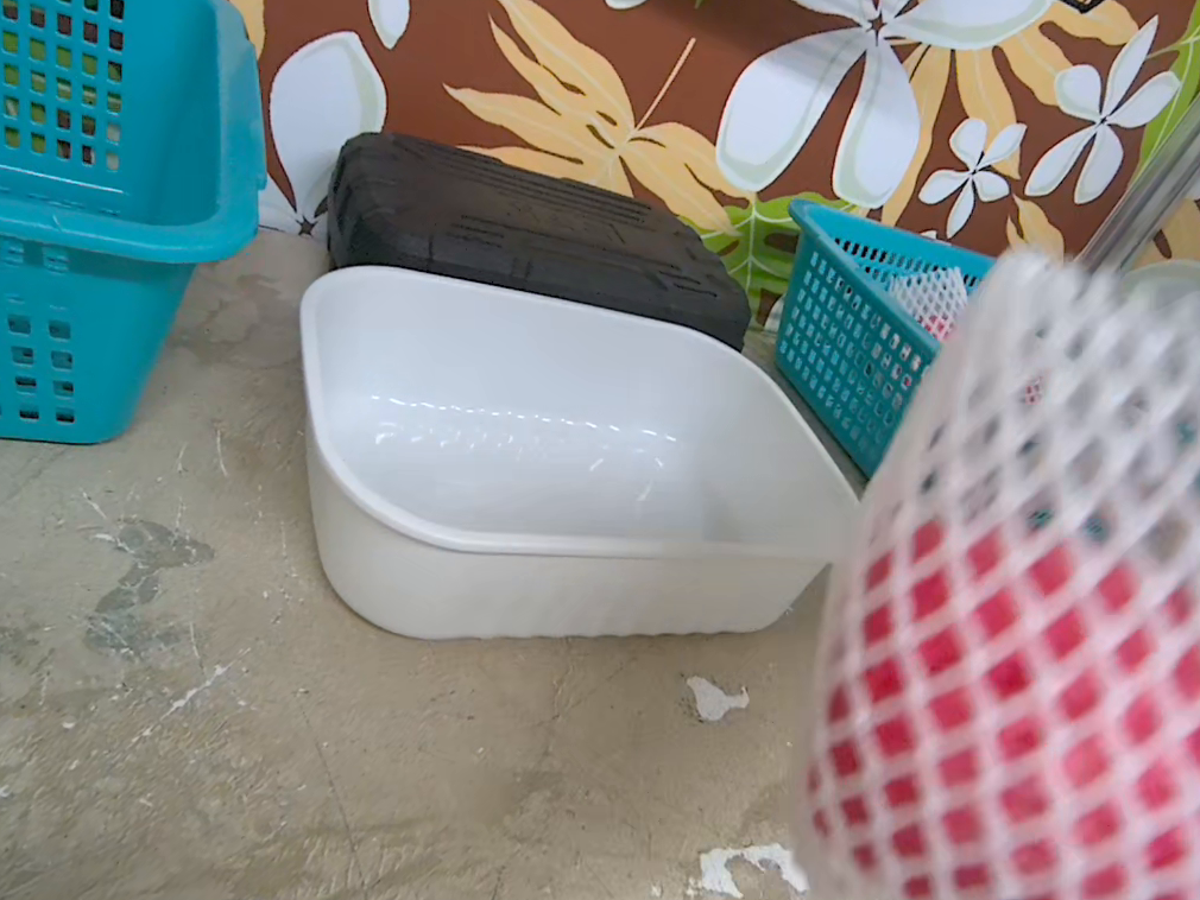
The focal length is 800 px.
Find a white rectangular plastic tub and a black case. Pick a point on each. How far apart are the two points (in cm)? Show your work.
White rectangular plastic tub: at (567, 471), depth ≈ 41.1 cm
Black case: at (431, 209), depth ≈ 41.3 cm
Gap across the image ≈ 14.5 cm
Depth gap = 41.3 - 41.1 = 0.2 cm
Distance = √(gap across the image² + depth gap²) = √(14.5² + 0.2²) = 14.5 cm
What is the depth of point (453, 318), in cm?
37.7
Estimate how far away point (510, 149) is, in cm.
53.3
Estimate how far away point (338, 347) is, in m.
0.350
